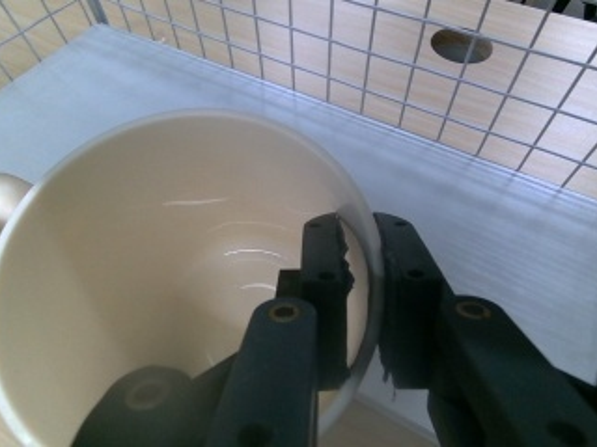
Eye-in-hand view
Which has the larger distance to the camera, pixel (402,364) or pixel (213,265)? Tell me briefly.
Pixel (213,265) sits farther back.
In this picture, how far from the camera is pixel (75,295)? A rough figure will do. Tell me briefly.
The depth is 5 in.
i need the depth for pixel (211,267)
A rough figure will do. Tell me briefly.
Around 7 in.
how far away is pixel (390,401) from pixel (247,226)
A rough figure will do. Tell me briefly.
Around 4 in.
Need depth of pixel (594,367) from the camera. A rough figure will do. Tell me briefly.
The depth is 7 in.
